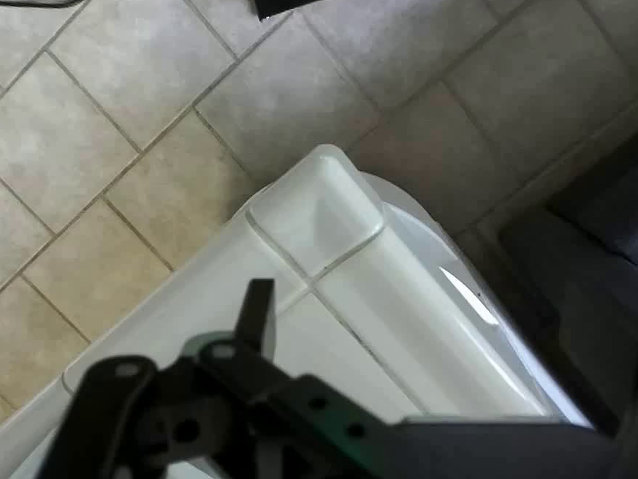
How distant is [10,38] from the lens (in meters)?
1.244

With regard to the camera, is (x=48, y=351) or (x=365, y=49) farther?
(x=48, y=351)

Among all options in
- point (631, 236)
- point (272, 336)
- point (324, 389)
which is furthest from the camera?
point (631, 236)

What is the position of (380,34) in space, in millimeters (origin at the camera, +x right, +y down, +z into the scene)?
(133, -444, 1166)

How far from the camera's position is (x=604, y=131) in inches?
46.26

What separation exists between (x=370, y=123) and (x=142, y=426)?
116.4cm

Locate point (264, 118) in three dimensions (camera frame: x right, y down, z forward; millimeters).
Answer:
(-124, -277, 1234)

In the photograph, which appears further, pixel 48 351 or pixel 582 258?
pixel 48 351

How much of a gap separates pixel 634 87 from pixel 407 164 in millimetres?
503

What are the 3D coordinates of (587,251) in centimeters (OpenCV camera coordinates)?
(47.5, 2.1, 94.7)

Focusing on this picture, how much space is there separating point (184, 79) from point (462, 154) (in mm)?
655

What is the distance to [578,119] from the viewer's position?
117.5 cm

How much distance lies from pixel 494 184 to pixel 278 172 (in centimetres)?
49.7

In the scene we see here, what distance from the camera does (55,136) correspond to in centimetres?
128.8

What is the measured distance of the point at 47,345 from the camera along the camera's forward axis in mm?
1431

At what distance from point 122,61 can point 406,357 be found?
1.158 meters

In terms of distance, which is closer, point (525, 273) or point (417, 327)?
point (417, 327)

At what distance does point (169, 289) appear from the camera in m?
0.310

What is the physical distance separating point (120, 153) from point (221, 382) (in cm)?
128.3

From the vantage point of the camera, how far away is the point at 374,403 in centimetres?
31.2

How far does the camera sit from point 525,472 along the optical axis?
0.084m

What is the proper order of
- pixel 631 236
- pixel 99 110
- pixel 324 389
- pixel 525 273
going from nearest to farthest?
pixel 324 389 < pixel 631 236 < pixel 525 273 < pixel 99 110

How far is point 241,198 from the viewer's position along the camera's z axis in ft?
4.215
